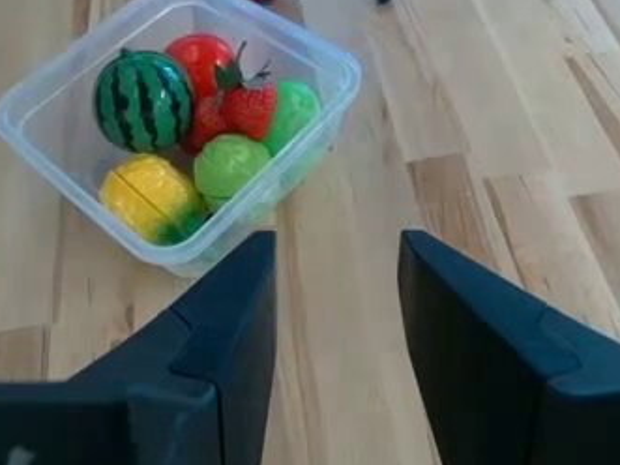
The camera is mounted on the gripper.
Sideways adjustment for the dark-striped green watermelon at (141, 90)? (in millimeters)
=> 101 millimeters left
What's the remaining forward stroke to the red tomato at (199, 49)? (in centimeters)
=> 30.1 centimeters
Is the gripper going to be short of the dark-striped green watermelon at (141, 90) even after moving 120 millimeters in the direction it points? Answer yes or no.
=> Yes
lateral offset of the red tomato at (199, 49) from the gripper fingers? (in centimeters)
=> 7.1 centimeters left
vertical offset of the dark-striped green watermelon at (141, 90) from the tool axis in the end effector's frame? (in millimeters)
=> 41 millimeters down
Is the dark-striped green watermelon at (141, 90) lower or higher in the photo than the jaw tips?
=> Higher
